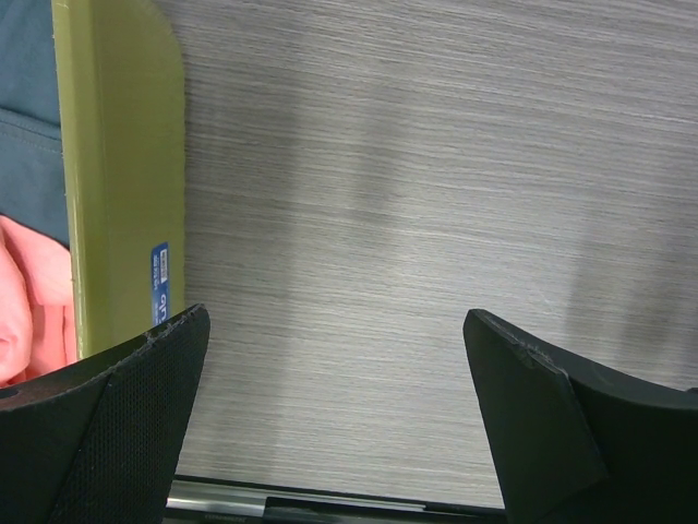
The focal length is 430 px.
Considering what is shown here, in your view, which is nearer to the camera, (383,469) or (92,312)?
(92,312)

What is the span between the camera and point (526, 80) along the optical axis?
29.7cm

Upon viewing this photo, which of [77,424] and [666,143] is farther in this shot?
[666,143]

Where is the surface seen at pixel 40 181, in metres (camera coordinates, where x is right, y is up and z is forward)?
(-0.153, 0.041, 0.209)

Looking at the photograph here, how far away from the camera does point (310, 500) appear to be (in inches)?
13.92

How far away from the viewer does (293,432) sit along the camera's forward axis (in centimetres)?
34.1

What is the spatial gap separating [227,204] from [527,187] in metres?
0.217

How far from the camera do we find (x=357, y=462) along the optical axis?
13.70 inches

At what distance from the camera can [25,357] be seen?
225mm

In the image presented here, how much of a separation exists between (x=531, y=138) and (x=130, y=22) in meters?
0.256

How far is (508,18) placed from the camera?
0.289m

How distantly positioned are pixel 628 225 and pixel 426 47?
19.9 cm

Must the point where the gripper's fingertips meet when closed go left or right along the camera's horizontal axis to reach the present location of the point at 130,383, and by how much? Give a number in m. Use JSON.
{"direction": "left", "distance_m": 0.045}

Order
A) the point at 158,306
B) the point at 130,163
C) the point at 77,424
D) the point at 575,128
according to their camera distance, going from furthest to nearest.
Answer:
1. the point at 575,128
2. the point at 158,306
3. the point at 130,163
4. the point at 77,424

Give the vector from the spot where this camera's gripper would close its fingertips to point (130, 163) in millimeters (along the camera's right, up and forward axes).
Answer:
(-90, 61, 31)

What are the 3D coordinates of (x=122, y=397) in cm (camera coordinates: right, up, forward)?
(-4.8, -2.8, 9.0)

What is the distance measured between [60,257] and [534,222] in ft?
0.999

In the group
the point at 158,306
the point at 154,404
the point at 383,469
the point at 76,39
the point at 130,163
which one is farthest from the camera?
the point at 383,469

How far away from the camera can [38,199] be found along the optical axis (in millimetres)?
211

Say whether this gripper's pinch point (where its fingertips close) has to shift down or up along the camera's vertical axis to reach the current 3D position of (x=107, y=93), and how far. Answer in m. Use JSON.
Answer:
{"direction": "up", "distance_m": 0.079}

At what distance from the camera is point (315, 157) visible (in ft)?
0.988

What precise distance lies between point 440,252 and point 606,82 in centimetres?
16.7

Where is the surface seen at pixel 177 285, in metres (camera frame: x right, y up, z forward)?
(-0.109, -0.013, 0.269)

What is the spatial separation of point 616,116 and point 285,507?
15.63 inches

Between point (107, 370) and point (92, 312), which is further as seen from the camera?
point (92, 312)

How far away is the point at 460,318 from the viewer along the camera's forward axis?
1.077 ft

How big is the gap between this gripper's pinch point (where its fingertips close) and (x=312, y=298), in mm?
173
